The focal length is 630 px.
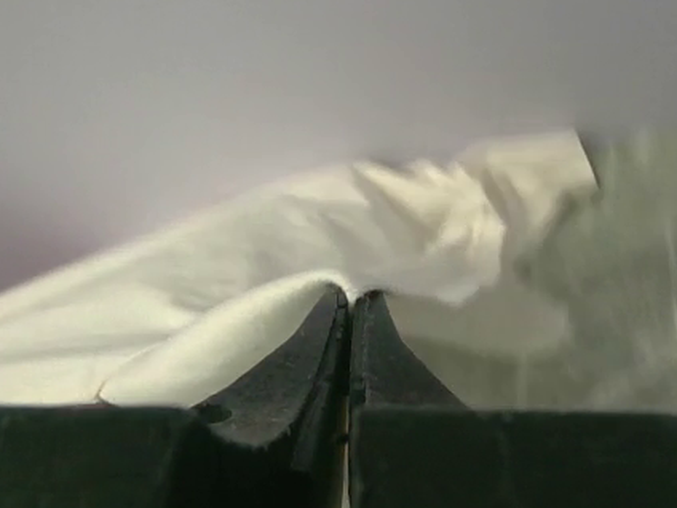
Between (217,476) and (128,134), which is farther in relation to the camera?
(128,134)

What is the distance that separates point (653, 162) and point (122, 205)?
1.754 ft

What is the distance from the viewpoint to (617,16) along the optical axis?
46.0 cm

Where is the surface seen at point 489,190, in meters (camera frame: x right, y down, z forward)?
(0.148, -0.062, 0.604)

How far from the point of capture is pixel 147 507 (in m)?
0.032

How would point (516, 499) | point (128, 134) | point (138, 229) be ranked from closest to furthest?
1. point (516, 499)
2. point (128, 134)
3. point (138, 229)

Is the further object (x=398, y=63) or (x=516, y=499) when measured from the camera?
(x=398, y=63)

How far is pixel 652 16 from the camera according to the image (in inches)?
18.00

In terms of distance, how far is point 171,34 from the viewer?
0.491 meters

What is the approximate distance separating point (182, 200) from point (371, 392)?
0.621m

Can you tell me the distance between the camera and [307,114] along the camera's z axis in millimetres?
562

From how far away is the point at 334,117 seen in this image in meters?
0.563

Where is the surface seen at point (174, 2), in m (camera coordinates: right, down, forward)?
(-0.122, -0.188, 0.466)

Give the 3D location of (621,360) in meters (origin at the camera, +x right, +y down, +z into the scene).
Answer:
(0.217, 0.081, 0.472)

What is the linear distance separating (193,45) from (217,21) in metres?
0.033

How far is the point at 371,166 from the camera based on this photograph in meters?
0.623

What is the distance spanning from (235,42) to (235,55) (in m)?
0.013

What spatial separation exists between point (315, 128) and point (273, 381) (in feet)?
1.652

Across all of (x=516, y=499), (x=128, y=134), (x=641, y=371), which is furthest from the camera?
(x=128, y=134)

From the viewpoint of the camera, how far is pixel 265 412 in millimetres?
78

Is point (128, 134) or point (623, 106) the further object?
point (128, 134)

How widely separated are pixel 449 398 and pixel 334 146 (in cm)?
52.8

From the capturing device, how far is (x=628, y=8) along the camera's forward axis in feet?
1.485
